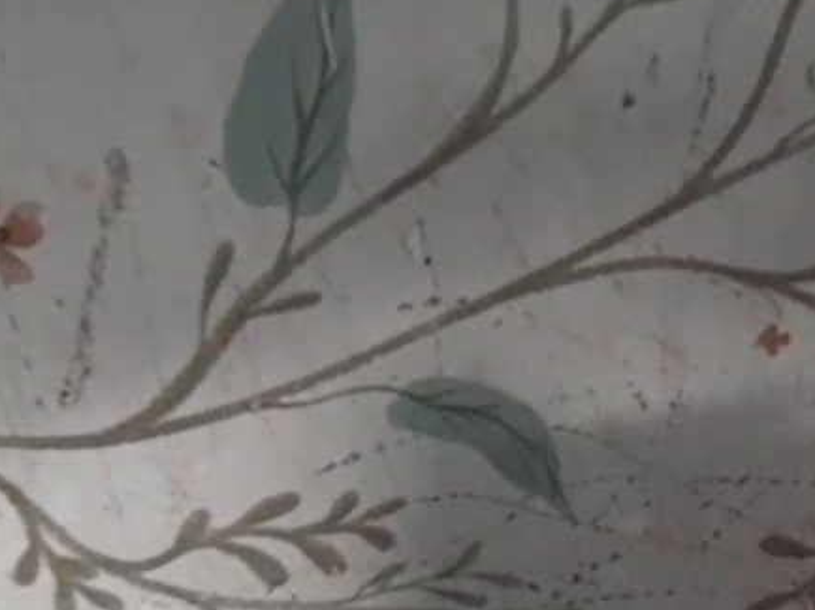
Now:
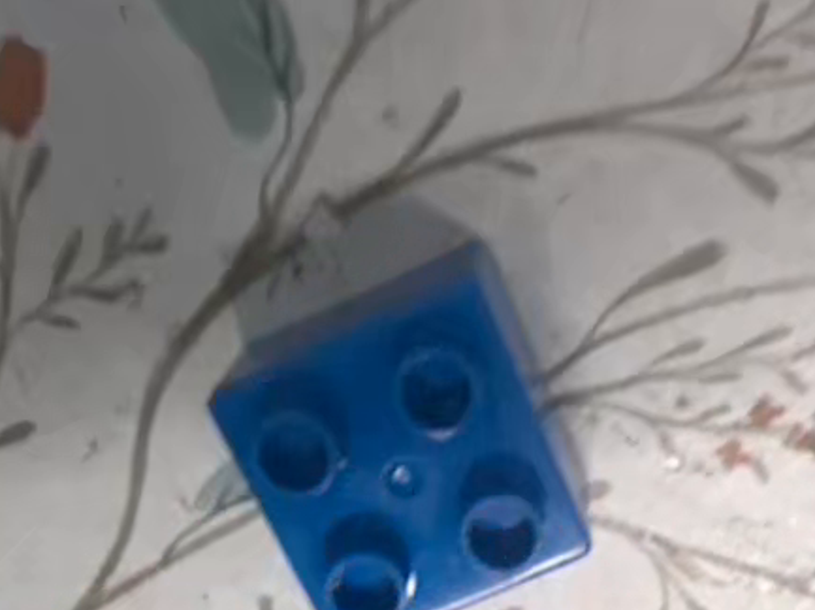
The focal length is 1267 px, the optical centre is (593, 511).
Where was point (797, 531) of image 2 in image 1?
out of view
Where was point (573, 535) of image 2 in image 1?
out of view
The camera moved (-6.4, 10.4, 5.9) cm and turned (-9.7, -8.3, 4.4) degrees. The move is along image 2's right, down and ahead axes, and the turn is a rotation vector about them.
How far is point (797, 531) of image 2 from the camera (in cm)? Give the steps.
In image 1: out of view, so can't triangulate
Depth by eye ≈ 15.9 cm
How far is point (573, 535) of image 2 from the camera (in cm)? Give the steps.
In image 1: out of view, so can't triangulate
Depth by eye ≈ 13.7 cm
